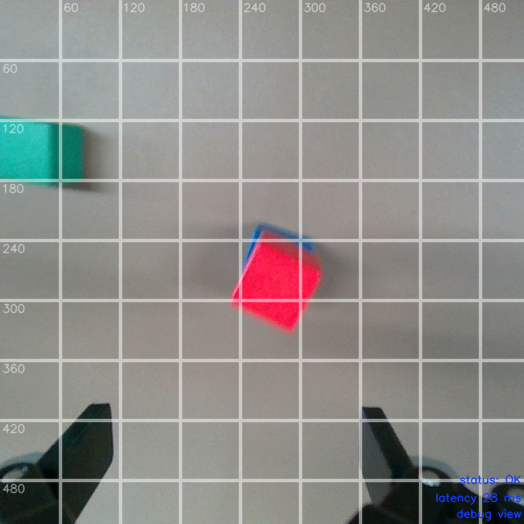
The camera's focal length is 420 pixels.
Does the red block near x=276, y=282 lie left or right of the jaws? right
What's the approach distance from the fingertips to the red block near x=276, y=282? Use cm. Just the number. 14.2
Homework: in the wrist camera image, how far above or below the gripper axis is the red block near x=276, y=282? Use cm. 3.0 up
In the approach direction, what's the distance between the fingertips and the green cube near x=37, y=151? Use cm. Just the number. 17.4
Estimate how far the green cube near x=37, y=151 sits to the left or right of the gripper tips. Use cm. 16.4 to the left
